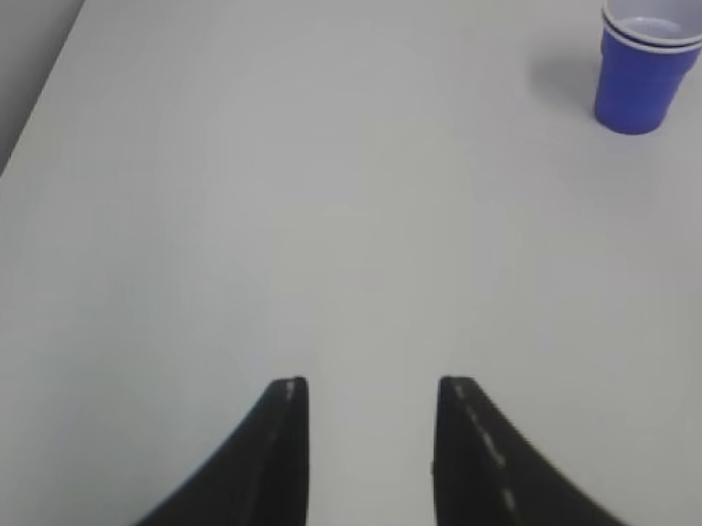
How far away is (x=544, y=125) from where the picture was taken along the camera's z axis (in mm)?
508

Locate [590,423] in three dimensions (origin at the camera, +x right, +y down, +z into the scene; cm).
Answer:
(12.6, 8.5, 36.2)

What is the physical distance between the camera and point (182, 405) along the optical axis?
385mm

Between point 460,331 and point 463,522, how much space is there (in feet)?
1.01

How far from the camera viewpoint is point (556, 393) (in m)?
0.37

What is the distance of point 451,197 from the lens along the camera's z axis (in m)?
0.47

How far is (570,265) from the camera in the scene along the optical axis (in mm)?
427

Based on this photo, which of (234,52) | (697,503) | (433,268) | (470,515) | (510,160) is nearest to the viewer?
(470,515)

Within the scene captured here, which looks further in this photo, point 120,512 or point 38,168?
point 38,168

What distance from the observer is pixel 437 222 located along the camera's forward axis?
1.493 ft

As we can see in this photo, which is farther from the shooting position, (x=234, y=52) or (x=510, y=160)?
(x=234, y=52)

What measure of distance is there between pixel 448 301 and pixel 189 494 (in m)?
0.34

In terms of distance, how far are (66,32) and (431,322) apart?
18.30 inches

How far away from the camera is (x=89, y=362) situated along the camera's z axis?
1.333ft

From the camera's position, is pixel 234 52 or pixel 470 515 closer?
pixel 470 515

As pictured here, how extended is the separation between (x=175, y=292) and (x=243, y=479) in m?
0.36

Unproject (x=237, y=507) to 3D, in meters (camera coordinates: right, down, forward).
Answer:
(-0.013, 0.028, 0.079)

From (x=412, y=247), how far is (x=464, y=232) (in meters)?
0.04

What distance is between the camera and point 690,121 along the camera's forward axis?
500 millimetres

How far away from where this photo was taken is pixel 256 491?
0.269 feet

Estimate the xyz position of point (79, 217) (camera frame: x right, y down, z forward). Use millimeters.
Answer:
(-189, -32, 481)

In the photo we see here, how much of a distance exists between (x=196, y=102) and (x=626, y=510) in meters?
0.42

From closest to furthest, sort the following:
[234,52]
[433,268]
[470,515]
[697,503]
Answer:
[470,515] → [697,503] → [433,268] → [234,52]
